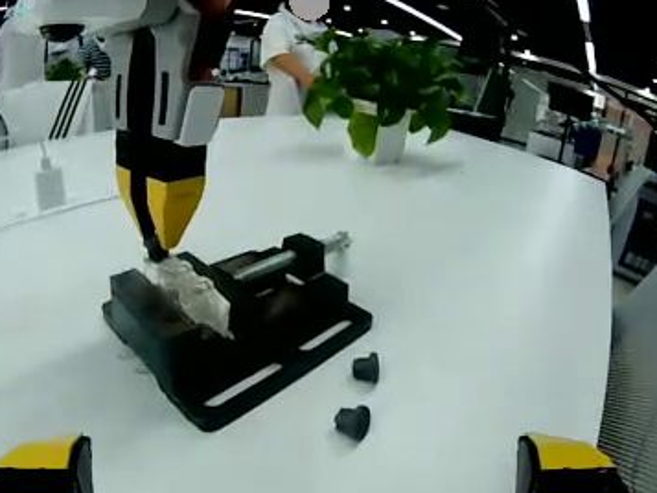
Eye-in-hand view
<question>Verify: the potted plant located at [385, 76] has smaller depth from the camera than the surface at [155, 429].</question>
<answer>No.</answer>
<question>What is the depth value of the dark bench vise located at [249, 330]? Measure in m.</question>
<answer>0.217 m.</answer>
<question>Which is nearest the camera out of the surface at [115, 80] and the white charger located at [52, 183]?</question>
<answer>The surface at [115, 80].</answer>
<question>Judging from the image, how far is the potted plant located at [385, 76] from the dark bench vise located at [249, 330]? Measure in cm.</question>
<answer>63.8 cm.</answer>
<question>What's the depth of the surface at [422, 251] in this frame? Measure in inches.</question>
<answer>16.5 in.</answer>
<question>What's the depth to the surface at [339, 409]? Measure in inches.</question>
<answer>8.0 in.</answer>
